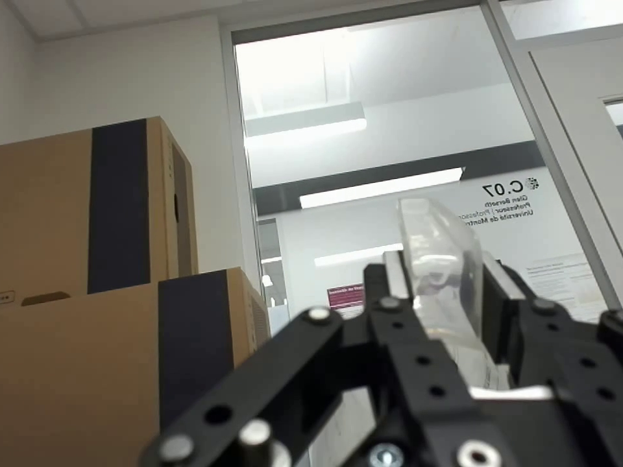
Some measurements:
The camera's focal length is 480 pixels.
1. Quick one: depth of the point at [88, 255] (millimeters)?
1360 mm
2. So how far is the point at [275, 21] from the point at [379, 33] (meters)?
0.549 m
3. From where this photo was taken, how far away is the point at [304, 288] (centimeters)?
232.7 cm
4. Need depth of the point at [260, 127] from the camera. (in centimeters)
245.6 cm
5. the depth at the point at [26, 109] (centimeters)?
209.6 cm
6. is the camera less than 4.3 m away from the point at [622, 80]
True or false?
True
